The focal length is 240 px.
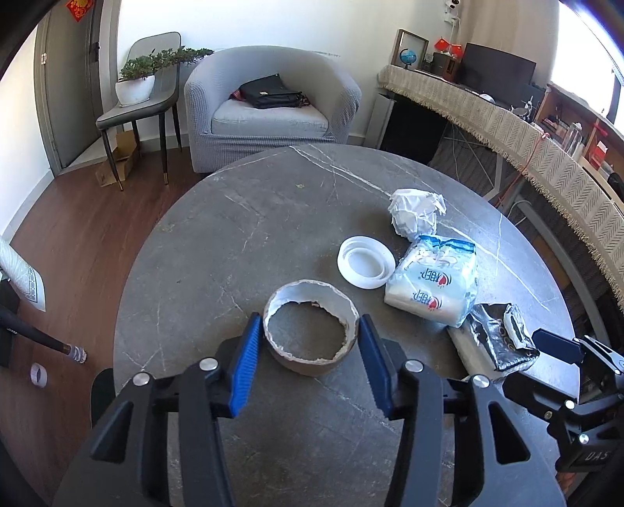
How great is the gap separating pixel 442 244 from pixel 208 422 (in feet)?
0.599

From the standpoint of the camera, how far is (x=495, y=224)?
0.259 metres

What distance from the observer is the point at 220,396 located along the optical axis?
6.3 centimetres

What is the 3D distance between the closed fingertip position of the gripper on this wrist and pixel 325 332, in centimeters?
1.1

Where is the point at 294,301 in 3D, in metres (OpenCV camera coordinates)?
(-0.009, 0.025, 0.139)

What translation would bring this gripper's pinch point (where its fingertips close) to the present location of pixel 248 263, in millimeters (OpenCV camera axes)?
(-40, -32, 24)

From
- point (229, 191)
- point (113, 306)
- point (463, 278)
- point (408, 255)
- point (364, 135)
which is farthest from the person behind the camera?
point (364, 135)

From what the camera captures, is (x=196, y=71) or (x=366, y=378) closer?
(x=366, y=378)

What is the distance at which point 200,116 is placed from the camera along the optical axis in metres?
0.724

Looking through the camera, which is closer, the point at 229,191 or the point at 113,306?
the point at 229,191

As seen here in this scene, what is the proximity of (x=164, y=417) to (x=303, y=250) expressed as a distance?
0.135 meters

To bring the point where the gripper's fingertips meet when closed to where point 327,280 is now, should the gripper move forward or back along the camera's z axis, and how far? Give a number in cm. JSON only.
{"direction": "forward", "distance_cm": 2.4}

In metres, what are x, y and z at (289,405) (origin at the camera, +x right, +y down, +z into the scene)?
(-0.010, 0.072, 0.101)

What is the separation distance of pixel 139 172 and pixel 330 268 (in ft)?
4.824

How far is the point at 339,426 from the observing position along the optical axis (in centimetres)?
9.7

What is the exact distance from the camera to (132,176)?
1063 millimetres

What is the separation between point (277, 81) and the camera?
101.3cm

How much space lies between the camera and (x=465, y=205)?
0.270 metres

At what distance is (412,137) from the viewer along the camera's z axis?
4.261ft

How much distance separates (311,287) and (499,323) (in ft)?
0.436

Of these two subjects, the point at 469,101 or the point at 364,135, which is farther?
the point at 364,135

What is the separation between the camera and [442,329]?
141 millimetres

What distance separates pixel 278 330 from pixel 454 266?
0.118 m

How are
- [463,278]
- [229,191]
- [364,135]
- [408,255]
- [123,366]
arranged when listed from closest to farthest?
[123,366], [463,278], [408,255], [229,191], [364,135]

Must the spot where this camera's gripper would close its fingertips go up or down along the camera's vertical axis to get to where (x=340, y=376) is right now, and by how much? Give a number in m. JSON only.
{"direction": "down", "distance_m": 0.027}

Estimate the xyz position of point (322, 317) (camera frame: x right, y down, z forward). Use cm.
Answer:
(0.7, 3.4, 13.7)

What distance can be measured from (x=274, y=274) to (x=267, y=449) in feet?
0.342
